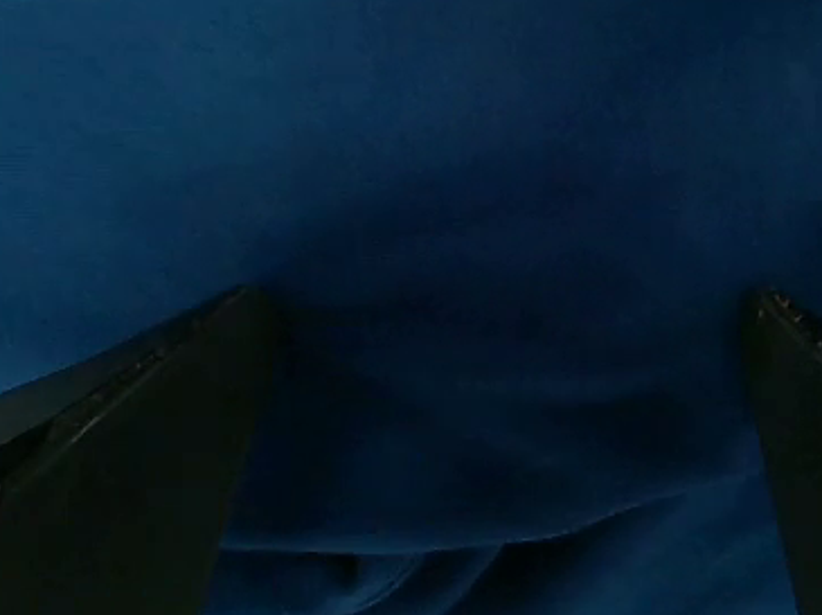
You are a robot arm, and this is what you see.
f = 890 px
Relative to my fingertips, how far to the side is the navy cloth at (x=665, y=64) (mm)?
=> 25 millimetres to the right
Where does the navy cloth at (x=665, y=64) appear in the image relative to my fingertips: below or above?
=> above
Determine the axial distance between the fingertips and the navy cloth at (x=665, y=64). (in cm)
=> 2.4 centimetres
